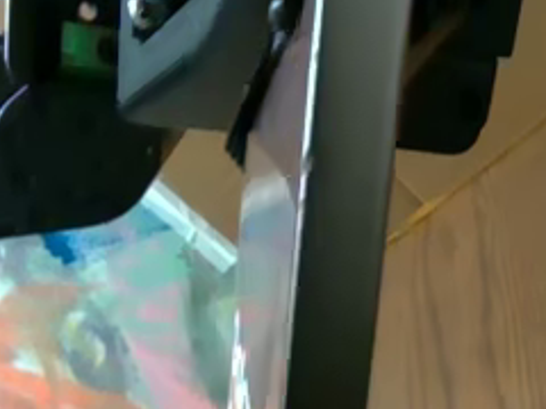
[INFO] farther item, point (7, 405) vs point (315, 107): point (7, 405)
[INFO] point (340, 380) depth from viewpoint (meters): 0.07
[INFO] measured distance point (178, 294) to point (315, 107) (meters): 0.92
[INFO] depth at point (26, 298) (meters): 1.02
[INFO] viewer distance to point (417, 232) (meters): 0.81
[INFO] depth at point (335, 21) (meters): 0.06
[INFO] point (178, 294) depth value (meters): 0.97
